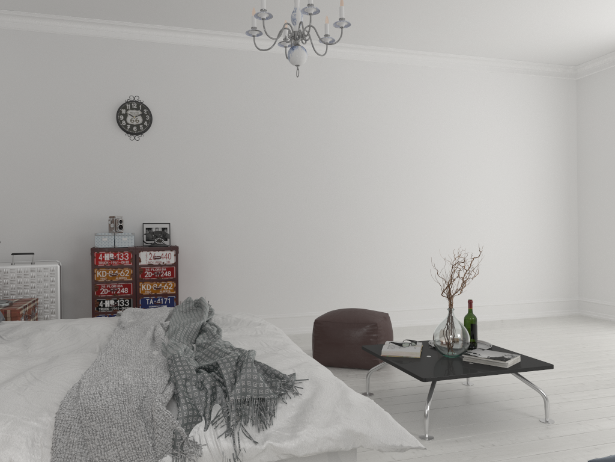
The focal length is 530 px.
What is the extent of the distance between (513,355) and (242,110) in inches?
140

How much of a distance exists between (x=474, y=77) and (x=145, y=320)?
4840mm

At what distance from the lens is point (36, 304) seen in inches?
163

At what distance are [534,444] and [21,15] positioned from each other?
16.9 ft

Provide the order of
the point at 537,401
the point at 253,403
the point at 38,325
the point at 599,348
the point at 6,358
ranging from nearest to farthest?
1. the point at 253,403
2. the point at 6,358
3. the point at 38,325
4. the point at 537,401
5. the point at 599,348

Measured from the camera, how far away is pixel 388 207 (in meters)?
5.83

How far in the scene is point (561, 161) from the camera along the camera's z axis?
256 inches

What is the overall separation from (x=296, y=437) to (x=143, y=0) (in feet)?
13.2

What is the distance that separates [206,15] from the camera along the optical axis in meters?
4.85

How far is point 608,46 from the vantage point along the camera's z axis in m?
5.76

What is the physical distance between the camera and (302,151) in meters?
5.56

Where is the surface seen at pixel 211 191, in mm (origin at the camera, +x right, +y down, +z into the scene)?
(-950, -390, 5280)

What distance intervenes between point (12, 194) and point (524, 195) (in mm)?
5462

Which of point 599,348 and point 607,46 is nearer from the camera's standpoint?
point 599,348

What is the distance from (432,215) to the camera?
5992 mm

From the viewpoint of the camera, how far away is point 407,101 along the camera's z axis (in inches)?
232

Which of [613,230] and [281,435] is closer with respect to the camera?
[281,435]

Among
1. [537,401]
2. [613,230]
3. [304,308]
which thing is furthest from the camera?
[613,230]

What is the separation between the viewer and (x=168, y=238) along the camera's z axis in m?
5.00

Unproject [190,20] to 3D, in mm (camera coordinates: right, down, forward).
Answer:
(-1089, -1952, 4940)

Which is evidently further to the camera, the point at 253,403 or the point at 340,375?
the point at 340,375

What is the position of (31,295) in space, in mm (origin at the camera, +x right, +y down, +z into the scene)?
(-2359, 547, 4552)

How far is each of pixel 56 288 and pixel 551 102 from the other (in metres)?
5.83
